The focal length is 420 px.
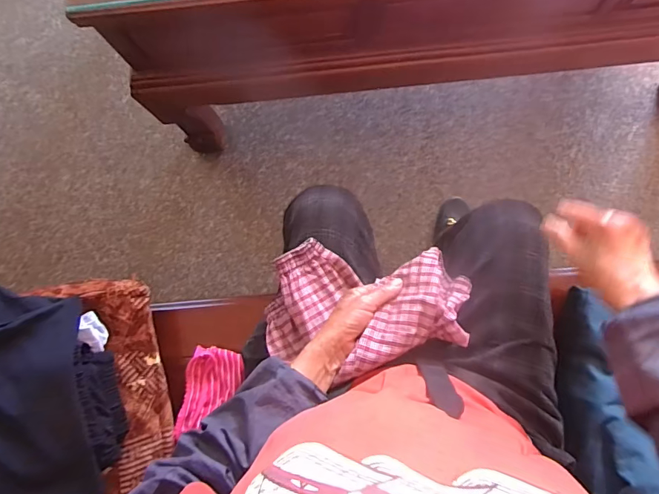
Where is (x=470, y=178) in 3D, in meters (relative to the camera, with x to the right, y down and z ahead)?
(0.364, -0.178, 1.078)

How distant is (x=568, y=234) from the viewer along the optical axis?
463mm

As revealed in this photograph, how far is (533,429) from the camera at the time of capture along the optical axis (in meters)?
0.488

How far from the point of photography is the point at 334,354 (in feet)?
1.576

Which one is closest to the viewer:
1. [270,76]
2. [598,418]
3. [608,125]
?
[598,418]

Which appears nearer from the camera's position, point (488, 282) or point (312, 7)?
point (488, 282)

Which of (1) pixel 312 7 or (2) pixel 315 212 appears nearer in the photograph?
(2) pixel 315 212

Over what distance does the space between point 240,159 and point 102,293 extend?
0.618 meters

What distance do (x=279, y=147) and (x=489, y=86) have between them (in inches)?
22.64

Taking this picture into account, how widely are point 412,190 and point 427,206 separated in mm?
55

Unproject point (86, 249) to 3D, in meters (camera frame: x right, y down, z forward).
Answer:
(-0.633, 0.007, 1.080)

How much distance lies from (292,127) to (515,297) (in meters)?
0.785

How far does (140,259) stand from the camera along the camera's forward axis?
3.508ft

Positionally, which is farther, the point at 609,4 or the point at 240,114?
the point at 240,114

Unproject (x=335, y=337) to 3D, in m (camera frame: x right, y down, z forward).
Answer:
(0.007, 0.104, 0.480)

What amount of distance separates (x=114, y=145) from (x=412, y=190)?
0.813 meters

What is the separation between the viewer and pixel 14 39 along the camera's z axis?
1259mm

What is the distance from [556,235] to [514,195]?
636 mm

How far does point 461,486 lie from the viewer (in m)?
0.252

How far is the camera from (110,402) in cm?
56.1

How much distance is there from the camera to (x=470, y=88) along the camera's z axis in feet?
3.591

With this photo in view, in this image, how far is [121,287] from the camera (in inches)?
23.28

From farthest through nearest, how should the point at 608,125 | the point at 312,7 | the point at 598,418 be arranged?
the point at 608,125
the point at 312,7
the point at 598,418
